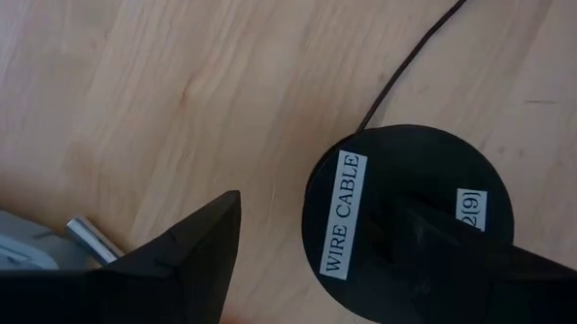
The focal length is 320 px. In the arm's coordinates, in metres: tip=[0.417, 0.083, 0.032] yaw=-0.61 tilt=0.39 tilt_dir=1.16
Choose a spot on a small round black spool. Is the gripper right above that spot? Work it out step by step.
Small round black spool: at (424, 164)
Spot straight below the gripper: (314, 206)
Offset right in the picture ≈ 0.035 m
Offset up in the picture ≈ 0.015 m
Picture right, in the arm's axes = (cos(yaw), sin(yaw)) = (cos(-0.61), sin(-0.61)) = (0.820, -0.573)
Picture up, in the arm's axes = (-sin(yaw), cos(yaw)) = (0.573, 0.820)
Move = offset right × picture right + offset up × picture up = 0.035 × (0.820, -0.573) + 0.015 × (0.573, 0.820) = (0.037, -0.008) m
New position = tip + move = (0.417, 0.083) + (0.037, -0.008) = (0.454, 0.075) m
Distance to move = √(0.037² + (-0.008)²) = 0.038 m
Lined up (within 0.02 m)? 0.038 ≥ 0.02, so no
